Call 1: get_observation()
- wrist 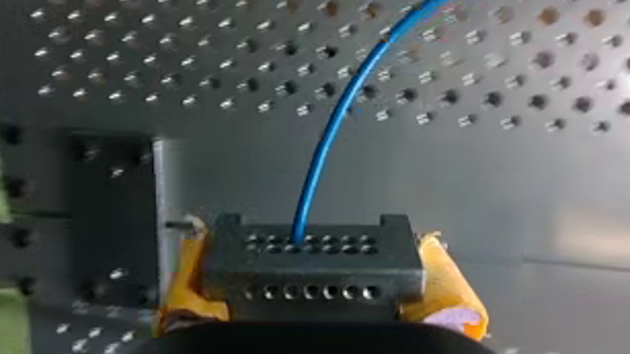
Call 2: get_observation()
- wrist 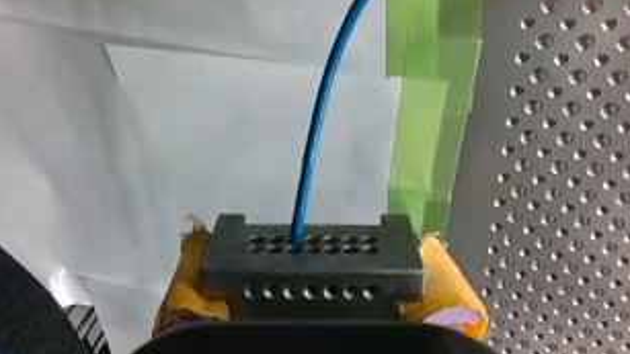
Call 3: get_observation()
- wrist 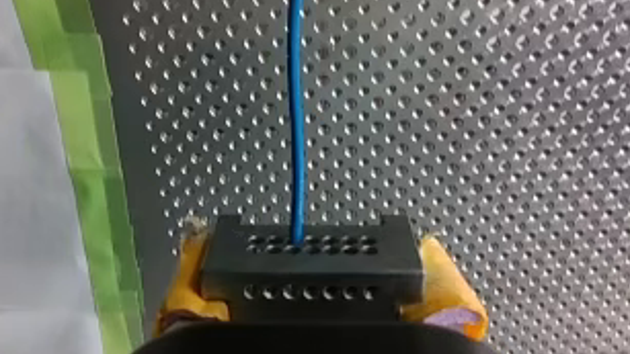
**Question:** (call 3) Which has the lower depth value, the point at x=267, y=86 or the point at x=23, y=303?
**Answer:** The point at x=267, y=86, by the look of it.

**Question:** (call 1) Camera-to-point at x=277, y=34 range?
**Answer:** It's about 304 mm away.

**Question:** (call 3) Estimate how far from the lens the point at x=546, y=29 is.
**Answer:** The point at x=546, y=29 sits about 431 mm away.

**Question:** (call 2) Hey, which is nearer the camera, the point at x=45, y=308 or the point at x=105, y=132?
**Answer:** The point at x=105, y=132 is nearer.

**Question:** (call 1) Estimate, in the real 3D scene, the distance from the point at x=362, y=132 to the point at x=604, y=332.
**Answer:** I'd say 160 mm.

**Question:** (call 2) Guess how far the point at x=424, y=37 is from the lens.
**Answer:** Around 343 mm.

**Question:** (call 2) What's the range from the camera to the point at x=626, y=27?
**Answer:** Somewhere near 320 mm.

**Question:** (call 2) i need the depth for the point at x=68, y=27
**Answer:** About 399 mm from the camera.

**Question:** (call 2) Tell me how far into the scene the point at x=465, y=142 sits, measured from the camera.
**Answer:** About 376 mm.

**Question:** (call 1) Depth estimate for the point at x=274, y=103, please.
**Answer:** Depth: 312 mm.

